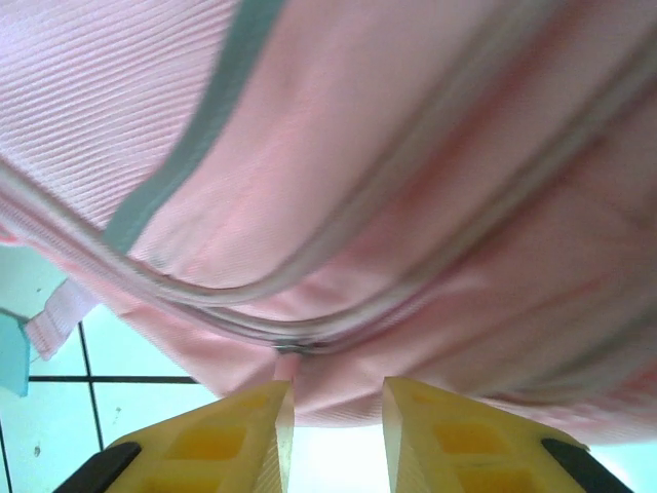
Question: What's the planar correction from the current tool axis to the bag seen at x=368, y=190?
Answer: 0.3 in to the right, 1.6 in up.

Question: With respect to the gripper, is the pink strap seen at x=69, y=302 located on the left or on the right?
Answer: Left.

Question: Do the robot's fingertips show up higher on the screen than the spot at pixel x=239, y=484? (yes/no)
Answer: Yes.

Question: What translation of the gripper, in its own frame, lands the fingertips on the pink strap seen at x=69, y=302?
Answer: 6.2 in to the left, 2.4 in down, 5.2 in forward.

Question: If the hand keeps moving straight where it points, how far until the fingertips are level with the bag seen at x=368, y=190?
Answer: Approximately 1.3 in.

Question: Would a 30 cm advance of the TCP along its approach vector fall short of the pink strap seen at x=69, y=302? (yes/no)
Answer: No.

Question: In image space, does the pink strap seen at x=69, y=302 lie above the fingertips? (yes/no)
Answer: Yes.

